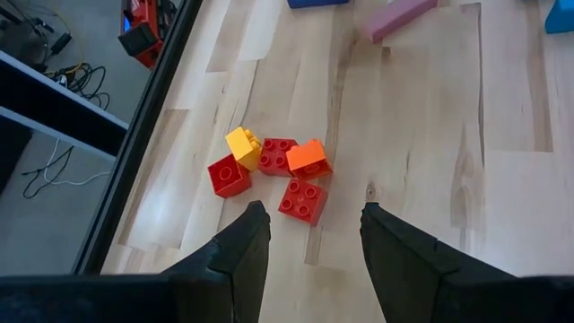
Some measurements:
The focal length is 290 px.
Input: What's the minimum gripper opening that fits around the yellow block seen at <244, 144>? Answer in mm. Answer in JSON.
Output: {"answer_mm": 26}
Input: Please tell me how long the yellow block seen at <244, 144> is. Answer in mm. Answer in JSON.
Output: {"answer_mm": 41}
